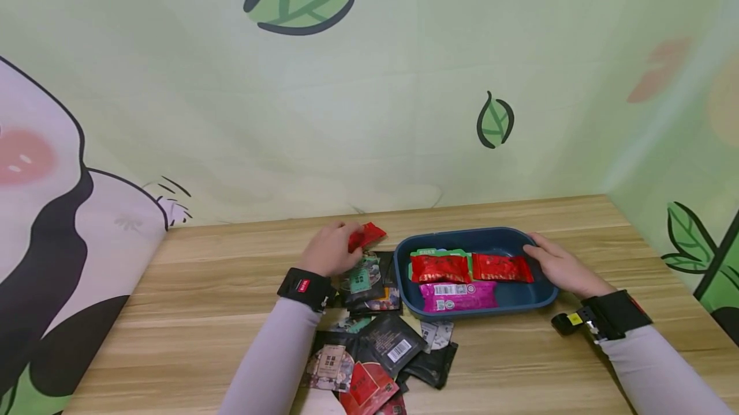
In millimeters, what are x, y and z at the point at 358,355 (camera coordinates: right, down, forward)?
(-25, 249, 451)

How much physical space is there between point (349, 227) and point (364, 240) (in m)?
0.07

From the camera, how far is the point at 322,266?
48.1 centimetres

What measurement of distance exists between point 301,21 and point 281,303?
0.41m

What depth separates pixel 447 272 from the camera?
19.25 inches

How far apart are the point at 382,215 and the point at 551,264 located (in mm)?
349

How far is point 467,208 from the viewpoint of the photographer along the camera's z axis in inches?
26.74

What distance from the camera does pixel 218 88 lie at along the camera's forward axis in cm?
41.5

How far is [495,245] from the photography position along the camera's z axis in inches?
21.63

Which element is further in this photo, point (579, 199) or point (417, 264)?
point (579, 199)

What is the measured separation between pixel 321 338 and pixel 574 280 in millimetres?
395

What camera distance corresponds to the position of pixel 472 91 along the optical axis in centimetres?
44.4

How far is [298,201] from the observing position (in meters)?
0.64

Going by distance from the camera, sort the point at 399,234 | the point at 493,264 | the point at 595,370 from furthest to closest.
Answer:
the point at 399,234 > the point at 493,264 > the point at 595,370

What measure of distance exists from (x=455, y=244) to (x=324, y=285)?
254mm

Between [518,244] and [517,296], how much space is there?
0.10m

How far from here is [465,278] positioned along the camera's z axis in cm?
48.8

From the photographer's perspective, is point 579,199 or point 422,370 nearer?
point 422,370

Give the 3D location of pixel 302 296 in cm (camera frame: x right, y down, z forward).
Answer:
(-10.7, 14.7, 44.3)

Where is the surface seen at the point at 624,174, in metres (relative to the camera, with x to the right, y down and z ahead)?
(0.490, -0.073, 0.585)

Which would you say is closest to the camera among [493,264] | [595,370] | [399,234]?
[595,370]

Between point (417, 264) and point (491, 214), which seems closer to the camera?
point (417, 264)

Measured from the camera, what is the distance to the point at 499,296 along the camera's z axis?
50.8 centimetres
